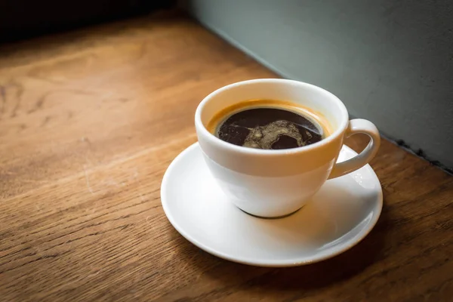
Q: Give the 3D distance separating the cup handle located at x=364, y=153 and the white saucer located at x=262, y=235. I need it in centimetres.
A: 8.5 centimetres
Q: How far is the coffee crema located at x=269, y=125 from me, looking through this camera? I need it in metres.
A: 0.457 metres
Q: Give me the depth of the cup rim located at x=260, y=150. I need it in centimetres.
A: 40.1 centimetres
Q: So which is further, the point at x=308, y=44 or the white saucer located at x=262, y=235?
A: The point at x=308, y=44
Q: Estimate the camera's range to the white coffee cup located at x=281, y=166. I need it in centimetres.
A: 40.1 centimetres
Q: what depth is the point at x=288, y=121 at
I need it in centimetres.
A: 46.0 centimetres
